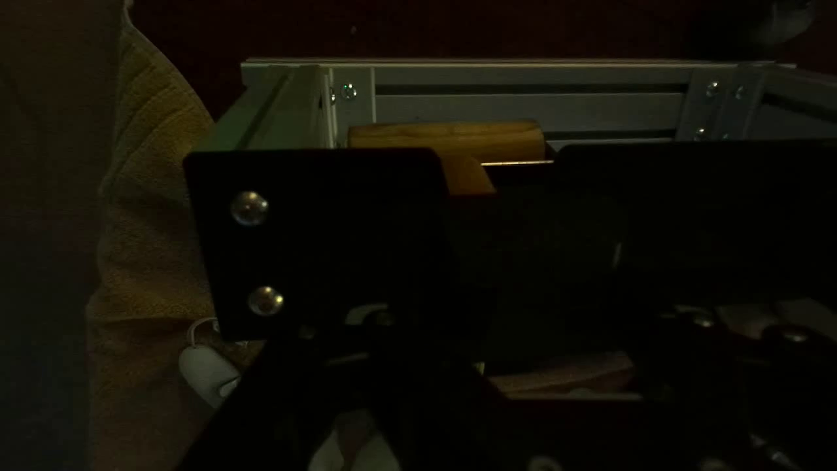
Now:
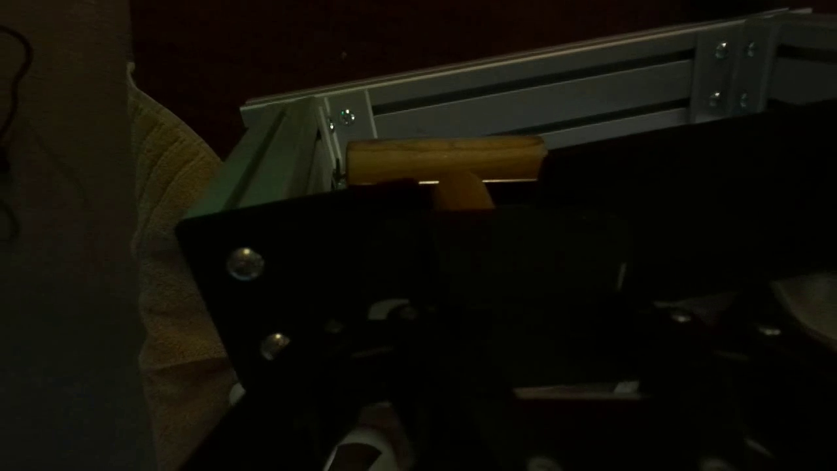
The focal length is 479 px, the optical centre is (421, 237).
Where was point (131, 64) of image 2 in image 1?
[129, 1]
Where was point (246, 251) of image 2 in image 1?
[252, 195]
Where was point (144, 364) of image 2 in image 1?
[92, 315]
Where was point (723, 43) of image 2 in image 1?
[714, 83]
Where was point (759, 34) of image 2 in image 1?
[748, 80]
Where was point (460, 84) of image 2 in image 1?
[465, 79]
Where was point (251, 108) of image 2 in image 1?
[252, 66]
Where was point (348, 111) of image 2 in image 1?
[351, 86]
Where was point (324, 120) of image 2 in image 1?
[327, 90]
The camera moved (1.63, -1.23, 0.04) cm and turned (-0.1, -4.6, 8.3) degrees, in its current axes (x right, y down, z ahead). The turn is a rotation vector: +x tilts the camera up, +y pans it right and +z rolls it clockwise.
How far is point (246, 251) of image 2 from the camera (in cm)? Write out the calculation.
In image 1: (252, 195)
Lens distortion: small
With the camera's turn undone = (252, 195) rotated by (0.1, 4.6, -8.3) degrees = (290, 217)
Parallax in x = 290 - 246 = 44 px
Pixels from centre = 290 - 421 = -131 px
Depth = (focal length × move right - pixels from centre × move ahead) / parallax = (479 × 1.63 - (-131) × 0.04) / 44 = (780.77 - (-5.24)) / 44 = 786.01 / 44 = 17.9 cm
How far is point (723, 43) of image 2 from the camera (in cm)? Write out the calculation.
In image 1: (714, 83)
Lens distortion: small
With the camera's turn undone = (714, 83) rotated by (0.1, 4.6, -8.3) degrees = (742, 28)
Parallax in x = 742 - 723 = 19 px
Pixels from centre = 742 - 421 = 321 px
Depth = (focal length × move right - pixels from centre × move ahead) / parallax = (479 × 1.63 - 321 × 0.04) / 19 = (780.77 - 12.84) / 19 = 767.93 / 19 = 40.4 cm
